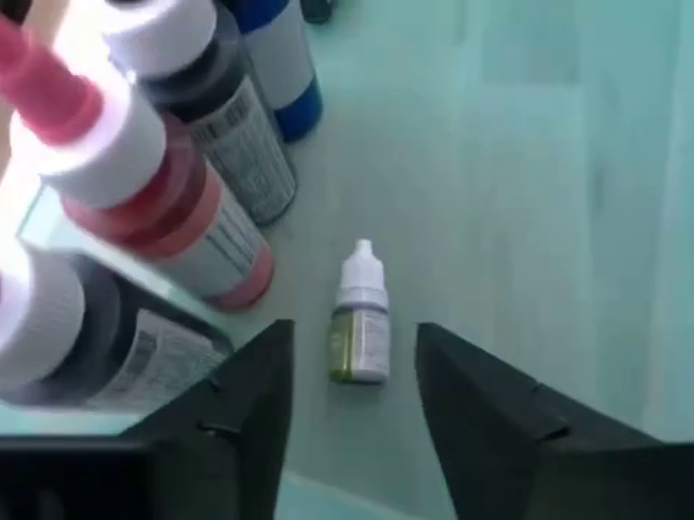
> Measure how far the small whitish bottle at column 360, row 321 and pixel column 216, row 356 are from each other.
Around 48 millimeters.
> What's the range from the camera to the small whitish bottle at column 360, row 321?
Around 155 millimeters.
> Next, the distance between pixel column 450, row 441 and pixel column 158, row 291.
Around 132 millimeters.
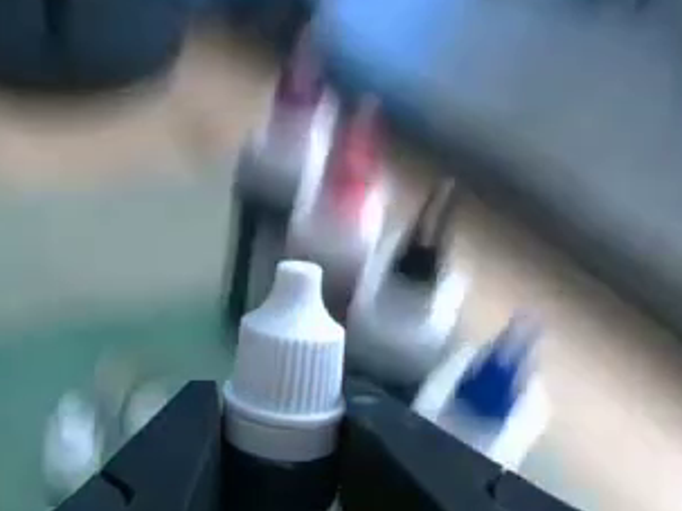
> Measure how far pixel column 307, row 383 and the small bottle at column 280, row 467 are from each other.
Around 11 millimeters.
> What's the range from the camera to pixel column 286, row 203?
Around 257 millimeters.
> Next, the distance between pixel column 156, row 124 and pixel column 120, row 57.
Around 50 millimeters.
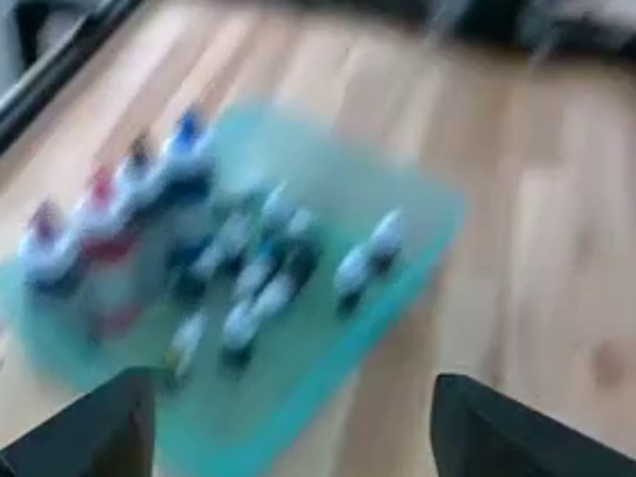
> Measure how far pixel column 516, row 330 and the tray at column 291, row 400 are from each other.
Around 166 millimeters.
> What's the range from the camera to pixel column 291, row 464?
Around 409 millimeters.
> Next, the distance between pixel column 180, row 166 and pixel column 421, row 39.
Around 420 millimeters.
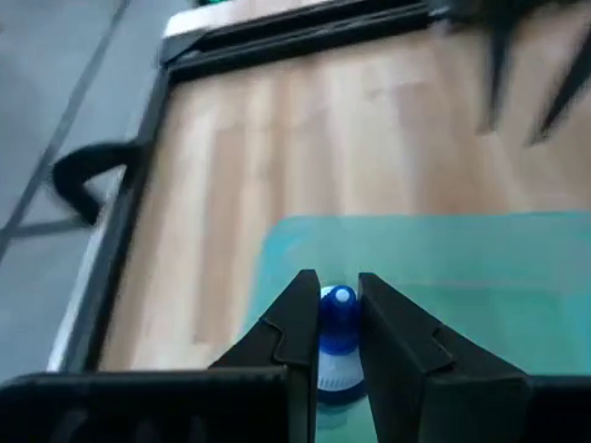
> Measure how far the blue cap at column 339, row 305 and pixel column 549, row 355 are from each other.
Around 195 millimeters.
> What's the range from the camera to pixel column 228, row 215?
Around 353 millimeters.
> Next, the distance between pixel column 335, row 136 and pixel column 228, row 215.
Around 124 millimeters.
